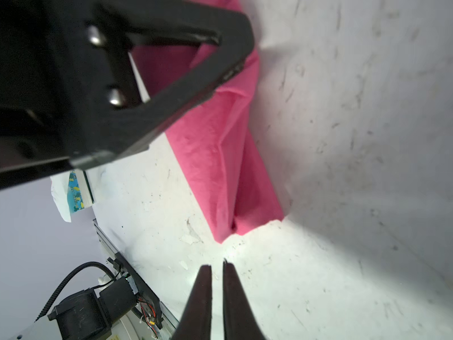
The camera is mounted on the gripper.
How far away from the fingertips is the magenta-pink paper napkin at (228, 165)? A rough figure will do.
0.05 m.

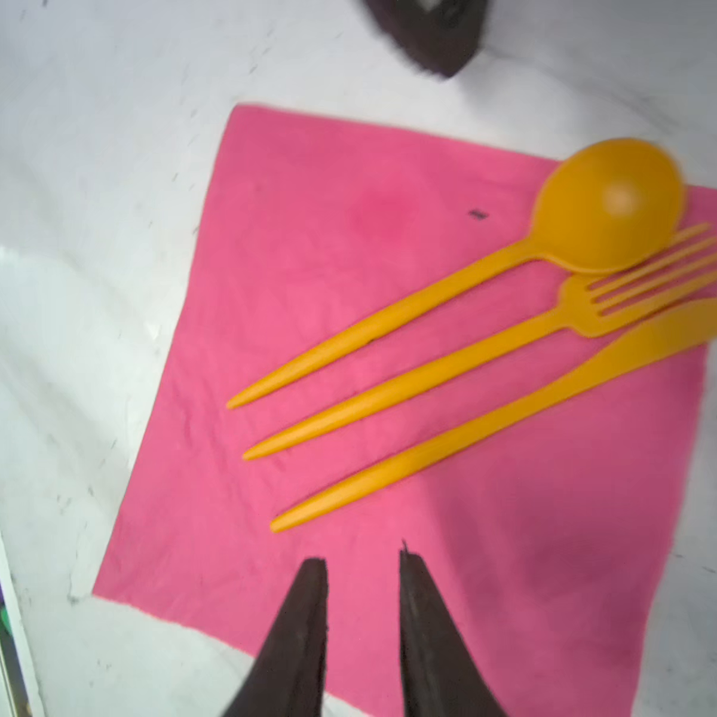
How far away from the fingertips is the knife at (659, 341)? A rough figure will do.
0.13 m.

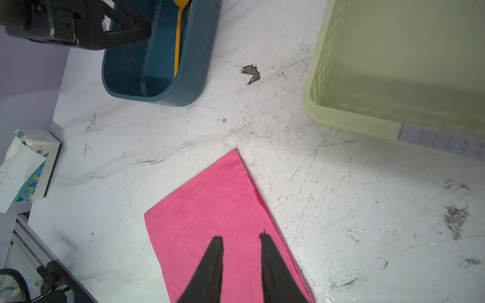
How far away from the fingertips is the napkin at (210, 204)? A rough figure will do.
0.16 m.

